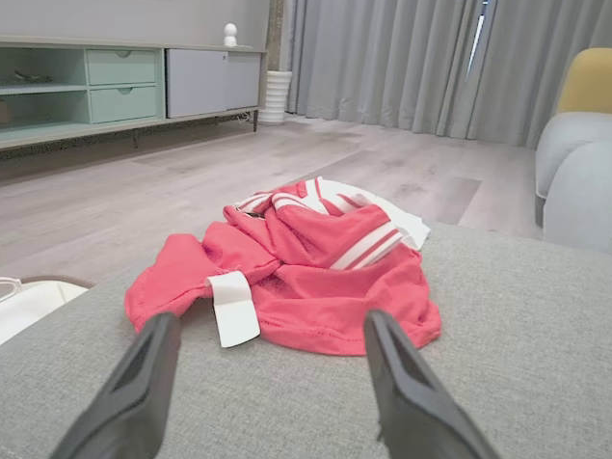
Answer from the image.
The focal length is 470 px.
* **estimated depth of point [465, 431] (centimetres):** 7.1
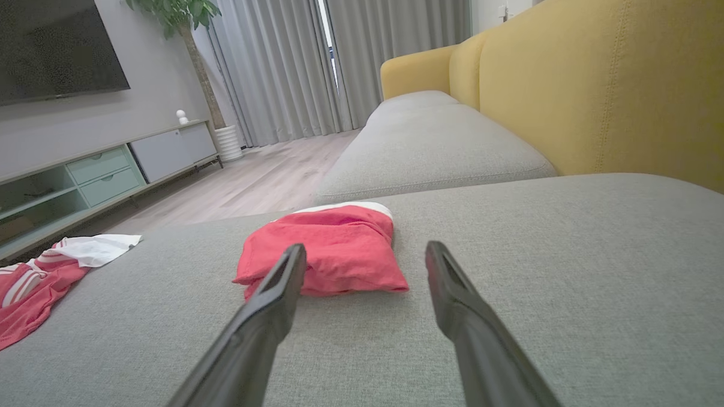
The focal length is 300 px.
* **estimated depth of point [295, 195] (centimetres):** 183.1
